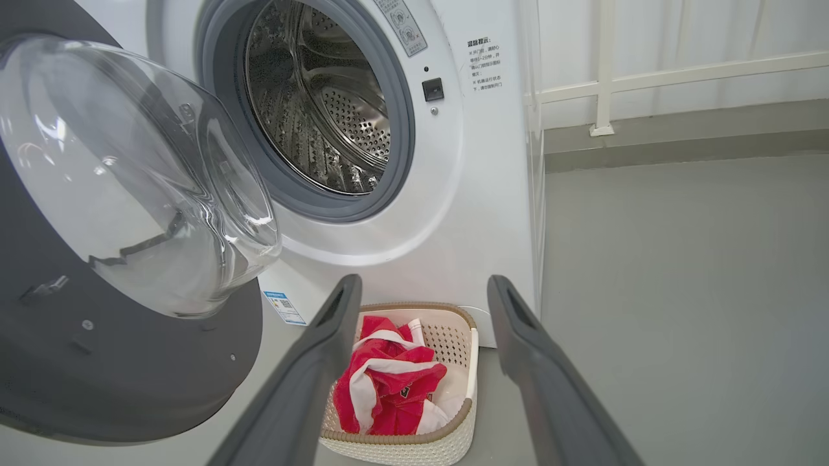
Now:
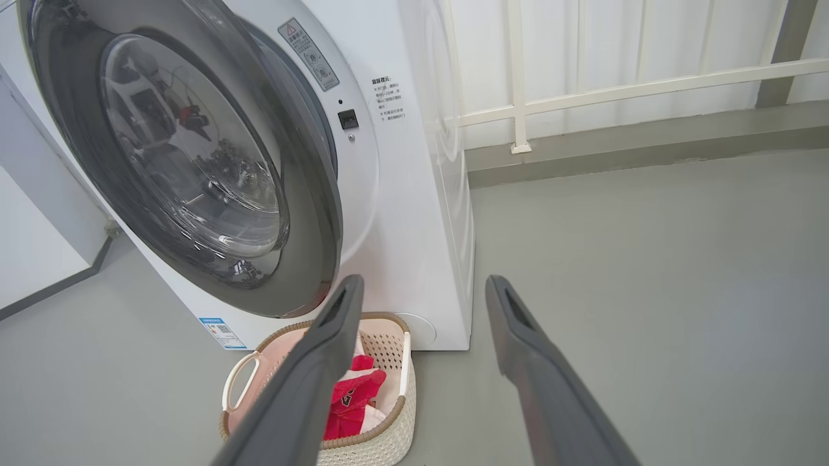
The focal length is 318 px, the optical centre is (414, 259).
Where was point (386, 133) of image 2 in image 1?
[476, 105]
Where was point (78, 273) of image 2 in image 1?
[156, 239]
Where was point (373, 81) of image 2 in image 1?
[469, 44]
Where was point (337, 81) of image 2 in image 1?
[425, 45]
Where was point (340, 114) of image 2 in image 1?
[425, 83]
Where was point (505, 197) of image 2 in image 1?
[579, 184]
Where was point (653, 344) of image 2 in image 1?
[760, 367]
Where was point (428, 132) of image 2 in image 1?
[524, 105]
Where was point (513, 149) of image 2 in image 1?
[592, 131]
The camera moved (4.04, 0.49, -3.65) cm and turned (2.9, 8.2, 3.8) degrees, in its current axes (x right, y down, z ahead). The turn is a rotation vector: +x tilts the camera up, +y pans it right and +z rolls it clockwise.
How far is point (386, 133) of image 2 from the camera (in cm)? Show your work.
Match in image 1: (476, 105)
Lens distortion: small
Without the rotation = (476, 105) rotated by (-2.9, -8.2, -3.8) degrees = (420, 124)
Parallax in x = 420 - 386 = 34 px
Pixels from centre = 420 - 414 = 6 px
Depth = (focal length · move right - pixels from centre · move ahead) / parallax = (318 · 4.04 - 6 · (-3.65)) / 34 = (1284.72 - (-21.9)) / 34 = 1306.62 / 34 = 38.4 cm
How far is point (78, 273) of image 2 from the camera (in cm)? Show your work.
Match in image 1: (156, 239)
Lens distortion: too large to triangulate
Depth by eye ≈ 144.1 cm
